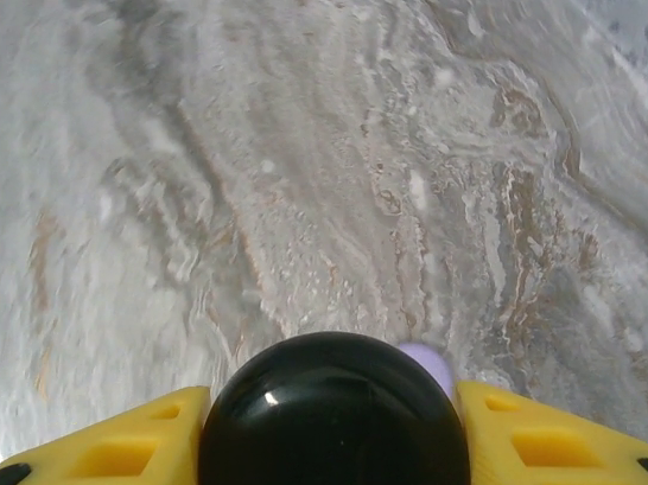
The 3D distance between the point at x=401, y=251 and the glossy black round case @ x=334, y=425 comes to 10.2 inches.
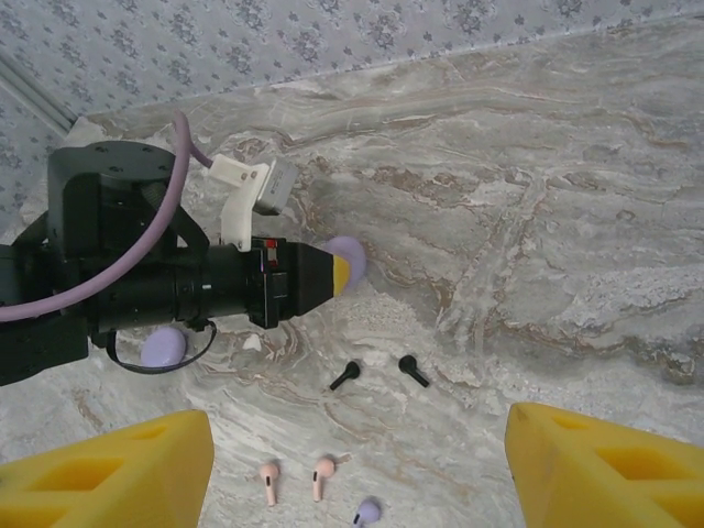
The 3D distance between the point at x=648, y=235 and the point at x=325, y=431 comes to 13.0 inches.
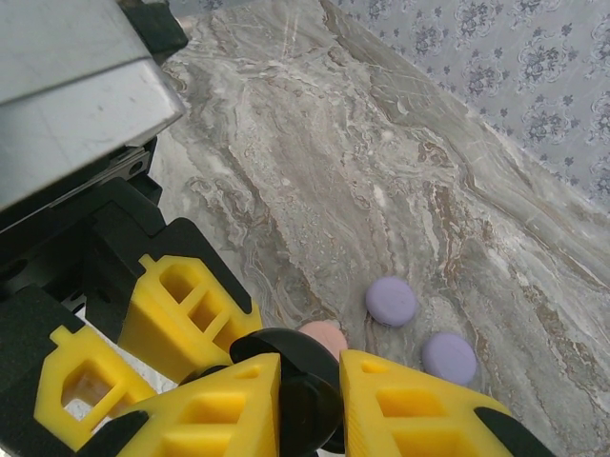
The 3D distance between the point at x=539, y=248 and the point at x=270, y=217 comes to 12.9 inches.
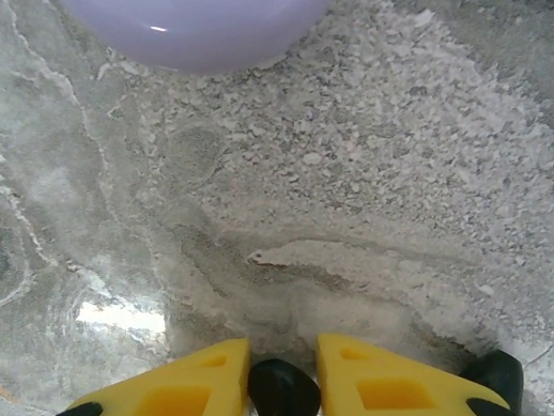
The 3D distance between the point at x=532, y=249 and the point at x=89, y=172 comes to 3.7 inches.
